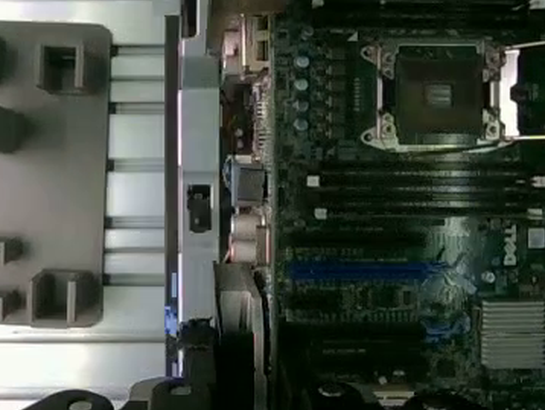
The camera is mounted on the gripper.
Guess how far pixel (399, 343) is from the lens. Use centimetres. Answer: 41 centimetres
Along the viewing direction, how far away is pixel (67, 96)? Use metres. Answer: 0.39 metres
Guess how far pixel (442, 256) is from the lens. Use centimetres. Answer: 41 centimetres
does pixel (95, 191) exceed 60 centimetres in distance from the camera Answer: no
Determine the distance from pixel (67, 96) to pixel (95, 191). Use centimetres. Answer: 7 centimetres
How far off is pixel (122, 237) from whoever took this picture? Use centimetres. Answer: 41 centimetres
